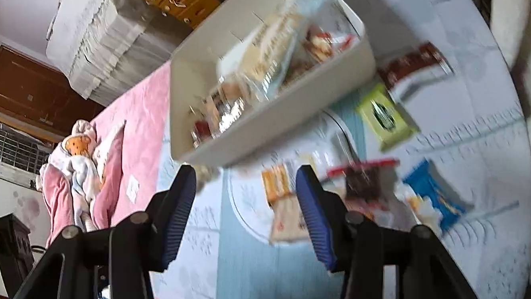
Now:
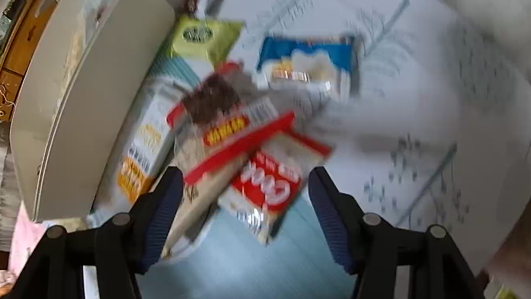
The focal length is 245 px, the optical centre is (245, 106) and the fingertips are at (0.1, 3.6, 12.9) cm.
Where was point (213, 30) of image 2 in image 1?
[396, 126]
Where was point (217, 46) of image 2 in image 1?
[391, 138]
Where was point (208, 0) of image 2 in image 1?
[406, 88]
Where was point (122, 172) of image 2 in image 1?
[272, 171]
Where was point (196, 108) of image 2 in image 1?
[352, 184]
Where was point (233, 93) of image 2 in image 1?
[378, 194]
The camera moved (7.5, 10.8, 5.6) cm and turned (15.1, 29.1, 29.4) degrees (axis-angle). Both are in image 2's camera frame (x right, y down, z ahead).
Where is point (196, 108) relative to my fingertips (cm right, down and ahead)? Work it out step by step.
Same point in image 1: (352, 184)
Lens distortion: large, but it has little effect on this depth
Without the rotation = (352, 184) rotated by (-15.1, -29.1, -29.4) degrees = (269, 214)
Disparity in y = 214 - 108 = 106 px
Pixels from centre = 214 - 106 = 108 px
Depth = (focal length * move down - pixels from centre * move ahead) / disparity = (245 * 10.8 - 108 * 5.6) / 106 = (2646 - 604.8) / 106 = 2041.2 / 106 = 19.3 cm
Right of the camera = (x - centre x) * depth / focal length = (196 - 245) * 19.3 / 245 = -3.9 cm
Down from the camera = (y - centre y) * depth / focal length = (108 - 106) * 19.3 / 245 = 0.2 cm
From the fingertips = (right, down, depth) - fingertips = (-3.9, 0.2, 19.3) - (0.1, 3.6, 12.9) = (-4.0, -3.4, 6.4) cm
If I closed now, would that point be between the fingertips? no
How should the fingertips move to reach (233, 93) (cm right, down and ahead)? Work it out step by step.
Same point in image 1: (378, 194)
Lens distortion: large, but it has little effect on this depth
Without the rotation = (378, 194) rotated by (-15.1, -29.1, -29.4) degrees = (291, 207)
Disparity in y = 207 - 93 = 114 px
Pixels from centre = 207 - 106 = 101 px
Depth = (focal length * move down - pixels from centre * move ahead) / disparity = (245 * 10.8 - 101 * 5.6) / 114 = (2646 - 565.6) / 114 = 2080.4 / 114 = 18.2 cm
Right of the camera = (x - centre x) * depth / focal length = (233 - 245) * 18.2 / 245 = -0.9 cm
Down from the camera = (y - centre y) * depth / focal length = (93 - 106) * 18.2 / 245 = -1.0 cm
From the fingertips = (right, down, depth) - fingertips = (-0.9, -1.0, 18.2) - (0.1, 3.6, 12.9) = (-1.0, -4.6, 5.3) cm
If I closed now, would that point be between the fingertips? no
